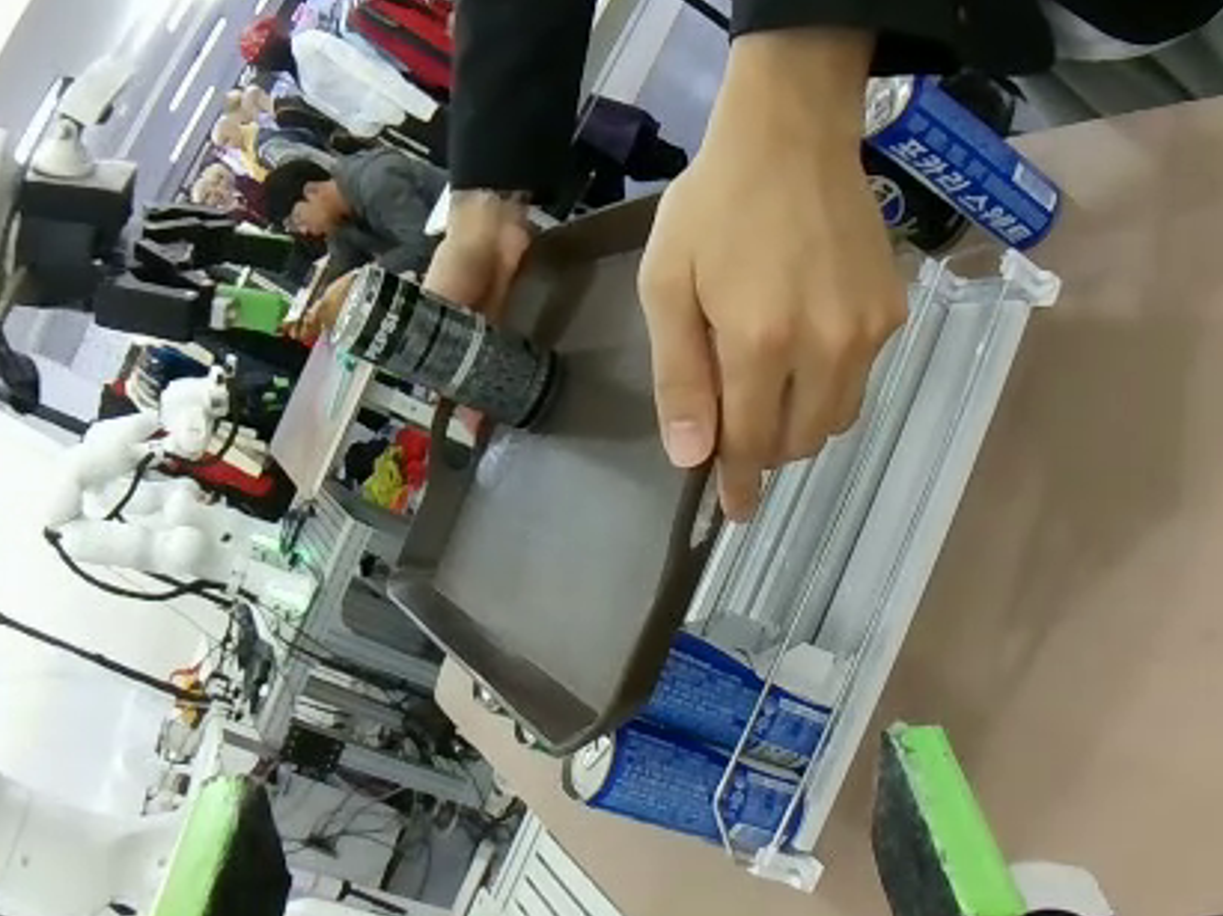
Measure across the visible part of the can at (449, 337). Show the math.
True size ≈ 5.5 cm
Edges: (425, 390), (463, 309)
Apparent size = √((463 − 425)² + (390 − 309)²) = 89 px
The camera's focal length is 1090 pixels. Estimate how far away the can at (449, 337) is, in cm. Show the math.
Depth = focal length × true size / apparent size = 1090 × 5.5 / 89 = 67.4 cm
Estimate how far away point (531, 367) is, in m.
0.683
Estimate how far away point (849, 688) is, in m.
0.599
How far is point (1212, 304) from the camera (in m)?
0.483
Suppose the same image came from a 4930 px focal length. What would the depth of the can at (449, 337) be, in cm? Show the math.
Depth = focal length × true size / apparent size = 4930 × 5.5 / 89 = 304.7 cm
